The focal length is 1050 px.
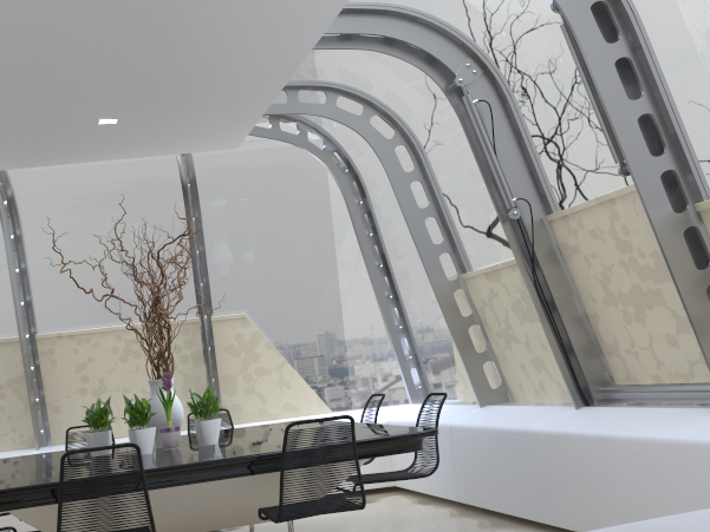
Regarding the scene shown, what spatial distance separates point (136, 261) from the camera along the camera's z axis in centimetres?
947

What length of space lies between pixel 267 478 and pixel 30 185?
461 centimetres

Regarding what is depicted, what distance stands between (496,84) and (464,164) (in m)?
1.02

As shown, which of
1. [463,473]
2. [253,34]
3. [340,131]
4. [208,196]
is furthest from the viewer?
[208,196]

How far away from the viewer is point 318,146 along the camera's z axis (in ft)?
30.2

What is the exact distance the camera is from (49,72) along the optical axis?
5774mm

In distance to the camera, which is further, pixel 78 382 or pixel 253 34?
pixel 78 382

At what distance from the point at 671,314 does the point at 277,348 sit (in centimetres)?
484

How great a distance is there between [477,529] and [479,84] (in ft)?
9.40

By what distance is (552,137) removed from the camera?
20.0 feet

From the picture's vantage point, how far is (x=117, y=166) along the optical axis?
915 cm

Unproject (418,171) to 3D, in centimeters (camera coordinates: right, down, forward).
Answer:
(49, -72, 797)

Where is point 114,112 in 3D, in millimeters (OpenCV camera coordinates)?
(-1525, -976, 6734)

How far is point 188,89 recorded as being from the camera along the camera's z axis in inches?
250

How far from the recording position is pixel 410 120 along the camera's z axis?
7.78m

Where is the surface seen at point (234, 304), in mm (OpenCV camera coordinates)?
(-1088, 352, 9596)

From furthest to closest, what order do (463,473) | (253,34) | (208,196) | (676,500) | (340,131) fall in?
(208,196) > (340,131) > (463,473) > (253,34) > (676,500)

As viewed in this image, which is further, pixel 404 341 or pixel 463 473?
pixel 404 341

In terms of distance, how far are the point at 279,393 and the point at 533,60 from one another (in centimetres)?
475

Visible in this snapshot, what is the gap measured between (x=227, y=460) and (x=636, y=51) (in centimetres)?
285

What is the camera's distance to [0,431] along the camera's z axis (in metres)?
9.61

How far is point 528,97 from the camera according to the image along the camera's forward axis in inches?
244
